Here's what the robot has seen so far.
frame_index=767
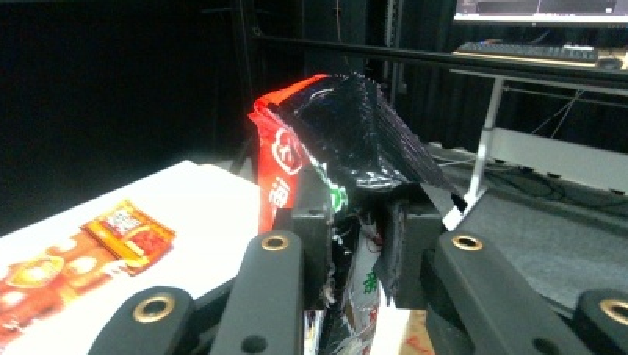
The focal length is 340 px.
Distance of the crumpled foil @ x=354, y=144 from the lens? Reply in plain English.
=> The crumpled foil @ x=354, y=144 sits about 0.3 feet away.
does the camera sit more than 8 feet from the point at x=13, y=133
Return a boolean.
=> false
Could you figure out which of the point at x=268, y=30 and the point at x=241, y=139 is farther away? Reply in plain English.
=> Looks like the point at x=241, y=139.
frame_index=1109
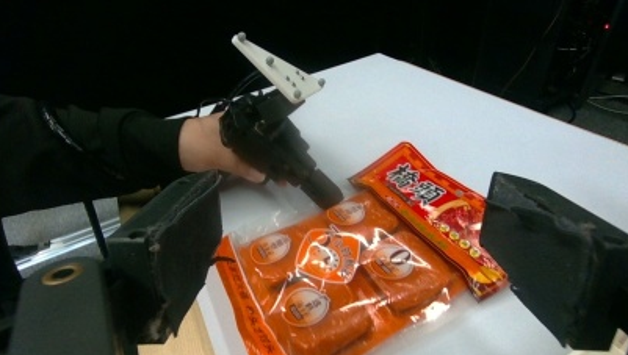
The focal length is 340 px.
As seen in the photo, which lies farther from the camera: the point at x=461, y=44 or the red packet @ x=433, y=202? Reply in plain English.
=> The point at x=461, y=44 sits farther back.
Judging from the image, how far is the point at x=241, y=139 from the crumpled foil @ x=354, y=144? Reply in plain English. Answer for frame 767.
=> ~5.8 feet
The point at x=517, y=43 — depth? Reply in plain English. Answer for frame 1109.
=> The point at x=517, y=43 sits about 4.5 feet away.
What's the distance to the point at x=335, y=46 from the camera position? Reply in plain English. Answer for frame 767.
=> Maybe 4.0 feet.
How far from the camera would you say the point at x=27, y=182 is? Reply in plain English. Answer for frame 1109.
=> Estimated at 1.1 feet.
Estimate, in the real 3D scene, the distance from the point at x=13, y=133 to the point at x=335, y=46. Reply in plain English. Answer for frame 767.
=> It's about 3.4 feet.
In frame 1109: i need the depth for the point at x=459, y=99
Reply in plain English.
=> Around 1.8 feet.
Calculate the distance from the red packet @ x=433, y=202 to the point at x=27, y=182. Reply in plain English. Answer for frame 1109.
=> The distance is about 1.3 feet.
